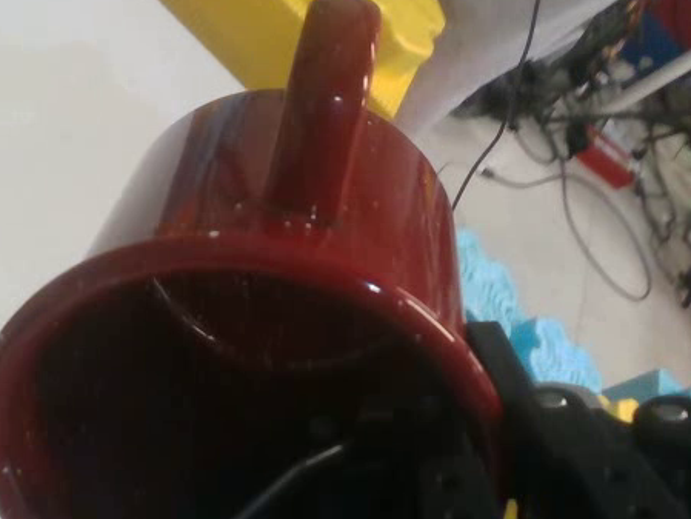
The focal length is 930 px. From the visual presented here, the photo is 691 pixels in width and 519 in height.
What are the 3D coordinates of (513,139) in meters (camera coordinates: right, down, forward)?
(0.357, -0.257, 2.003)

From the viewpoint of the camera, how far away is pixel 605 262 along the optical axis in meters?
2.073

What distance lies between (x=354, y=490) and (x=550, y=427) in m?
0.028

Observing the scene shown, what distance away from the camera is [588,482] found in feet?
0.370

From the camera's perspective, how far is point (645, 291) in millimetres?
2149

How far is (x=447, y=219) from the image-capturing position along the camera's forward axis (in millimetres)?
183

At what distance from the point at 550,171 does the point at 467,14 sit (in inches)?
44.91

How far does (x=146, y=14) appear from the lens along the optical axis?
495 mm

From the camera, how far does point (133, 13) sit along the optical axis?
0.487 meters

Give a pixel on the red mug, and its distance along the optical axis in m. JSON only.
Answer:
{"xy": [265, 210], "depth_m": 0.141}

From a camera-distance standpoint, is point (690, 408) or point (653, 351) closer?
point (690, 408)

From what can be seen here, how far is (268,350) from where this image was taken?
222 mm

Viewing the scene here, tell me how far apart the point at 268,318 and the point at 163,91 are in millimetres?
284

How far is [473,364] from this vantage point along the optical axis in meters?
0.143

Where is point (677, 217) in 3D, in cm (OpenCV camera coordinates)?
(85.8, -11.0, 247.5)

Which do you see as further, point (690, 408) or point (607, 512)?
point (690, 408)

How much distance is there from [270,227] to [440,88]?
922mm

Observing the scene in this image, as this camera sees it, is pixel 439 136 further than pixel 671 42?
No
